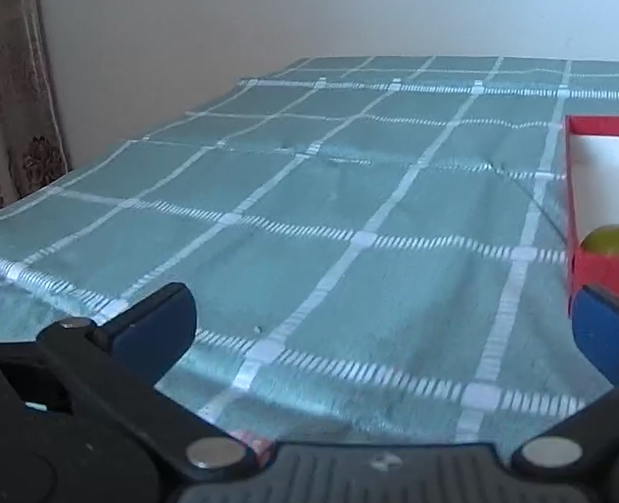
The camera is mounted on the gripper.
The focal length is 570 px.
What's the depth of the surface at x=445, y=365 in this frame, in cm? Roughly 21.5 centimetres.
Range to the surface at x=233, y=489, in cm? Roughly 6.0 centimetres.
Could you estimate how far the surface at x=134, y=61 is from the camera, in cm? Roughly 98.8 centimetres.
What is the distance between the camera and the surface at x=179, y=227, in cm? Roughly 35.0 centimetres.
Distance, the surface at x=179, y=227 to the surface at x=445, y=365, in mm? Roughly 197 millimetres.
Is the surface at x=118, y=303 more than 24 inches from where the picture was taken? No.
